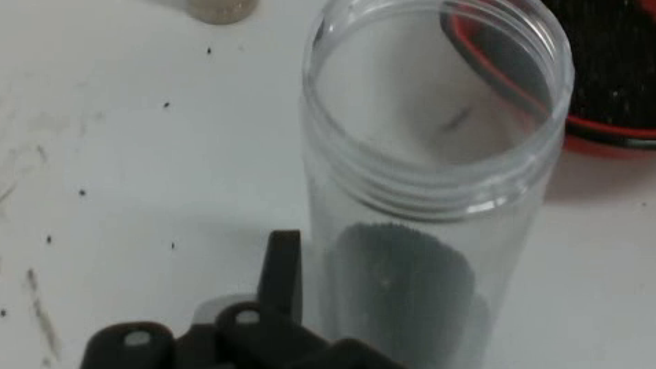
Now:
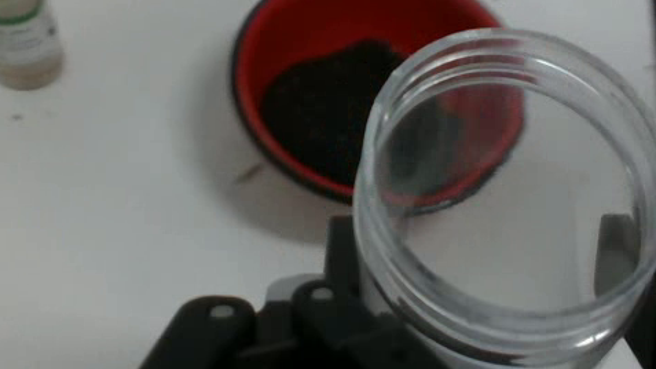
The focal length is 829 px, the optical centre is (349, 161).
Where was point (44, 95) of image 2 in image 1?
[236, 31]
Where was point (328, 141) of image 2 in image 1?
hidden
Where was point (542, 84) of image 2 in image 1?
out of view
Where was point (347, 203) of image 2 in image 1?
[582, 139]
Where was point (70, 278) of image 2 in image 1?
[256, 219]
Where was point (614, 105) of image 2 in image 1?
out of view
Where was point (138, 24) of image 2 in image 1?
out of view
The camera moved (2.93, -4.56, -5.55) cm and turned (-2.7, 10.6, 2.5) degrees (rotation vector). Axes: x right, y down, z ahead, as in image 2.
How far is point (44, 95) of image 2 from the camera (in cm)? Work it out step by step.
Same point in image 1: (236, 31)
Lens distortion: small
With the camera's turn undone = (236, 31) rotated by (2.7, -10.6, -2.5) degrees = (65, -7)
Disparity in y = -7 - 95 = -102 px
Pixels from centre = -7 - 161 = -168 px
Depth = (focal length · move down - pixels from centre · move ahead) / disparity = (829 · (-4.56) - (-168) · (-5.55)) / (-102) = (-3780.24 - 932.4) / (-102) = -4712.64 / (-102) = 46.2 cm
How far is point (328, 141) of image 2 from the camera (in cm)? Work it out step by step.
Same point in image 1: hidden, so can't triangulate
Estimated depth ≈ 42.9 cm
